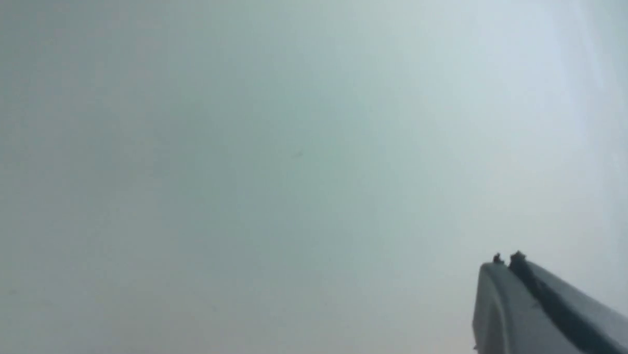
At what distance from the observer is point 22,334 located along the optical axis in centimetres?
38.8

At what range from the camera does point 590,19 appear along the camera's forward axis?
474mm

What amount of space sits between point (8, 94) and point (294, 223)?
0.26m

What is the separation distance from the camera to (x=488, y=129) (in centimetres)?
45.8

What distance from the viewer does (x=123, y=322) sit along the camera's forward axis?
0.40 meters

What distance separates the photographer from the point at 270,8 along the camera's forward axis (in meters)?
0.42

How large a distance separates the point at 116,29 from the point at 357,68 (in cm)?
21.0

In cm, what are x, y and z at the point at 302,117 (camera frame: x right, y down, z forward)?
(-1.0, -5.4, 42.5)

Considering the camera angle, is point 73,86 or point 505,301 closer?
point 505,301

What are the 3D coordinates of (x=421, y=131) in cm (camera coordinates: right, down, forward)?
(10.2, -4.3, 44.6)

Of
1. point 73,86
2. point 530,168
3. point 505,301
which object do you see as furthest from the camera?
point 530,168

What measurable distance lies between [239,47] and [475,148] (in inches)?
9.46

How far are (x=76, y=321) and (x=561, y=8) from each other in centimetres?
53.4

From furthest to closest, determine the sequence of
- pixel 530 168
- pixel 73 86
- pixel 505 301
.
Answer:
pixel 530 168, pixel 73 86, pixel 505 301

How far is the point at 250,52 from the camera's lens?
416 mm

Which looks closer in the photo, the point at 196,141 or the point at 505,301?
the point at 505,301

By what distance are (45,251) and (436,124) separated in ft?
1.19

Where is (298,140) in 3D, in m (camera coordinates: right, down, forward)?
(-0.014, -0.033, 0.425)

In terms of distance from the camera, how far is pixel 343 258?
0.44m

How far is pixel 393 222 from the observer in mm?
444

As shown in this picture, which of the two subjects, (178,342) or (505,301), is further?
(178,342)

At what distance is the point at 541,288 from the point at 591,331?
1.5cm

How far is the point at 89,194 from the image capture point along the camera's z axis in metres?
0.39
